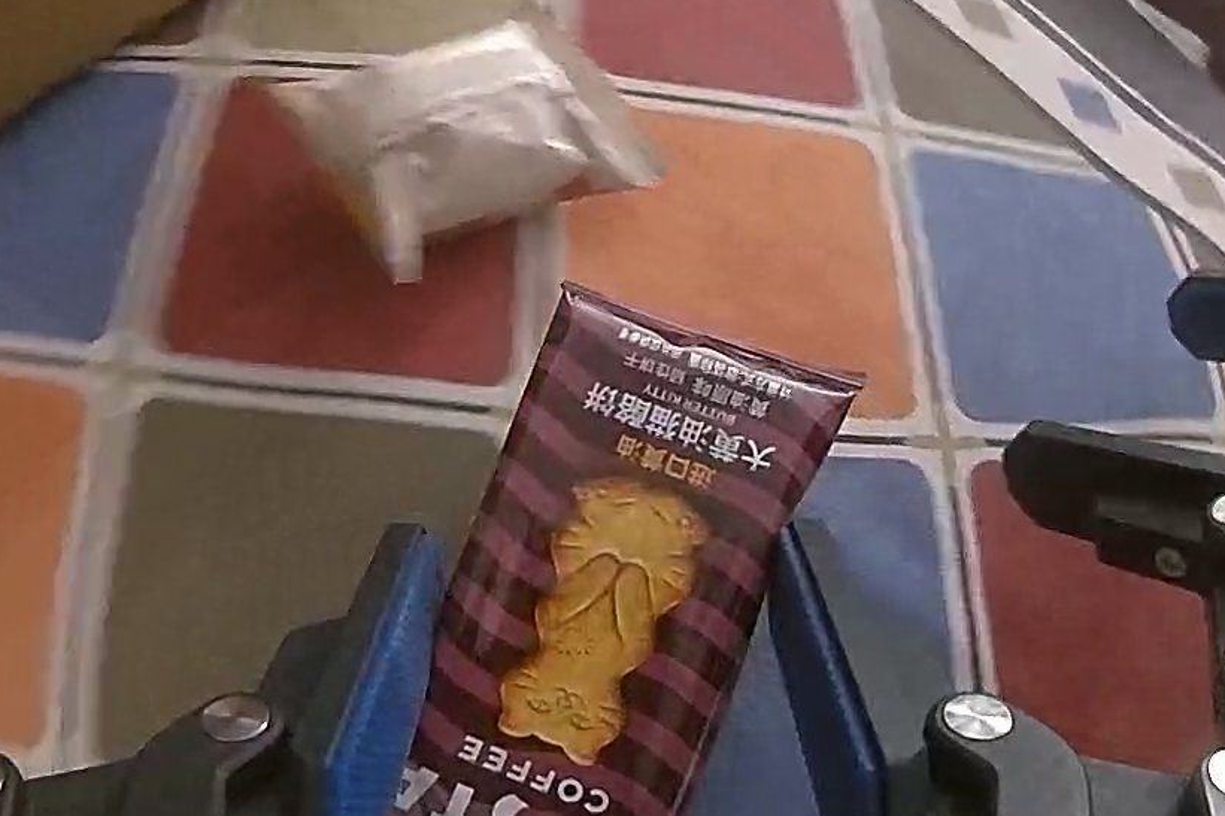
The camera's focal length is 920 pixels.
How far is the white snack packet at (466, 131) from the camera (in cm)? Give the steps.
Actual size: about 3.4 cm
Edge pixels: (431, 45), (503, 222)
Size in pixels = sqrt((503 - 431)^2 + (222 - 45)^2) = 191 px
Depth = focal length * actual size / size in pixels = 920 * 3.4 / 191 = 16.4 cm
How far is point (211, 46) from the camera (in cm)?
18.8
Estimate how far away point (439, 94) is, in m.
0.15
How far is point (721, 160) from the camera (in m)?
0.19
